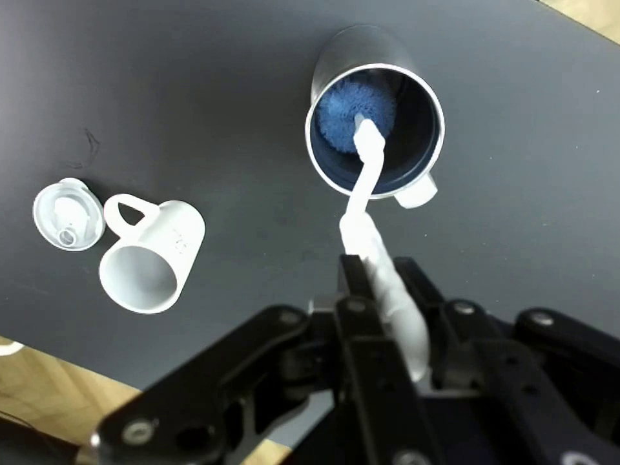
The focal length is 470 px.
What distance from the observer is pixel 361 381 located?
0.090 m

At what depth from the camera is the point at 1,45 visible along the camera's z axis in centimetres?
50.3

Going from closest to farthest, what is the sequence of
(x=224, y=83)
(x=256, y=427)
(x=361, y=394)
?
(x=361, y=394) → (x=256, y=427) → (x=224, y=83)

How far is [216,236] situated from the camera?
0.595m

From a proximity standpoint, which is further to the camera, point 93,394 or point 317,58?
point 93,394

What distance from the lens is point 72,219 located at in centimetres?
58.0

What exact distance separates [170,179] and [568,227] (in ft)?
1.544

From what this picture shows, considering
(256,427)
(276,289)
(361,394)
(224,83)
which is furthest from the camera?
(276,289)

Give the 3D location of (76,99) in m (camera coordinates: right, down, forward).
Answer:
(-0.262, -0.149, 0.525)

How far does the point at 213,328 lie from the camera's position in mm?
664

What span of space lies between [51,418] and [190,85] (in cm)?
193.7

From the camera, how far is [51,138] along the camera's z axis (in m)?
0.548

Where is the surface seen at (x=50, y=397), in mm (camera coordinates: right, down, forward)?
(-1039, 662, 1866)

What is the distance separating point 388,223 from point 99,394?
5.579ft

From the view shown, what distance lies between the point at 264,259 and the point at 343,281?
1.512 feet

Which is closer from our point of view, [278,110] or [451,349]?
[451,349]

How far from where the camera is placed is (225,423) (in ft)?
0.293

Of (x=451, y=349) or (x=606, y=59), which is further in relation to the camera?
(x=606, y=59)

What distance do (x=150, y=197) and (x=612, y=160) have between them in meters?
0.524

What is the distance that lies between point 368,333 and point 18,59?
1.832 ft

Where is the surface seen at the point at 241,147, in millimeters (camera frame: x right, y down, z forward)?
(-79, -97, 539)

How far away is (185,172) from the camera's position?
557mm

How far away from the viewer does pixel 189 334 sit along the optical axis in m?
0.672
